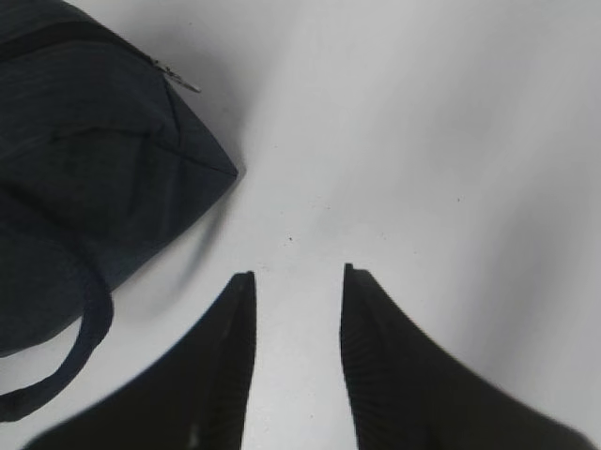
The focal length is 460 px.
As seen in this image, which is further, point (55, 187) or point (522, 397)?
point (522, 397)

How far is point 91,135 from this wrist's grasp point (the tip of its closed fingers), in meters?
0.142

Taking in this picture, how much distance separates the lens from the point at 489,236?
1.096 ft

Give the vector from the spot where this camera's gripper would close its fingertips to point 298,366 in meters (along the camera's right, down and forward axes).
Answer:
(-0.002, 0.091, 0.218)

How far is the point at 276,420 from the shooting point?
0.336 m

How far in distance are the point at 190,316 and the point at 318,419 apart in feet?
0.399

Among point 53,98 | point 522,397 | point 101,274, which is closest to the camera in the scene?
point 53,98

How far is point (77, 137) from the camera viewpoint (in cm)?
20.3

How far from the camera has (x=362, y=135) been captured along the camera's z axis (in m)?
0.356

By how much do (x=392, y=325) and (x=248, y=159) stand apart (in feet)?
0.947

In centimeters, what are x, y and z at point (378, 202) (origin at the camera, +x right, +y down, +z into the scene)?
(5.8, -0.4, 34.8)

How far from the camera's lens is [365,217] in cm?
34.8

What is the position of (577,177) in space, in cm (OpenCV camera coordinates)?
(19.6, -2.2, 33.2)

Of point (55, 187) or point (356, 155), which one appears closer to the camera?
point (55, 187)

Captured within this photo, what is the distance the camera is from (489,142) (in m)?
0.343

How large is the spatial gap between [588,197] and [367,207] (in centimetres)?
15.4

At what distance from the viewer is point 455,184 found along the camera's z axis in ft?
1.124

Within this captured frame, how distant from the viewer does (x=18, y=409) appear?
9.29 inches

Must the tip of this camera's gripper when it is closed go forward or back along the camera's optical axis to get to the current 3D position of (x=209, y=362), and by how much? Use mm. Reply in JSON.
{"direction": "back", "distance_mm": 44}

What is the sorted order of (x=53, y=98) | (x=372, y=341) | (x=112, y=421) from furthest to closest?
(x=53, y=98)
(x=372, y=341)
(x=112, y=421)

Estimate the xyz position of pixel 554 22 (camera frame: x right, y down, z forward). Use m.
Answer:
(0.189, -0.140, 0.348)

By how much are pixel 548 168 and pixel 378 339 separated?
30.4 cm

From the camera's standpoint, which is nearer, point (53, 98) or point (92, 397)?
point (53, 98)

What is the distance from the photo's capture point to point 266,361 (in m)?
0.343

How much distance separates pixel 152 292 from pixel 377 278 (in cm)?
17.5

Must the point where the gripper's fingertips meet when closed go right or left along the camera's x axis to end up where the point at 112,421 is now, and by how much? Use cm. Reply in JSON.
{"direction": "left", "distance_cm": 2.4}

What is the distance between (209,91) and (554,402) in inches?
13.36
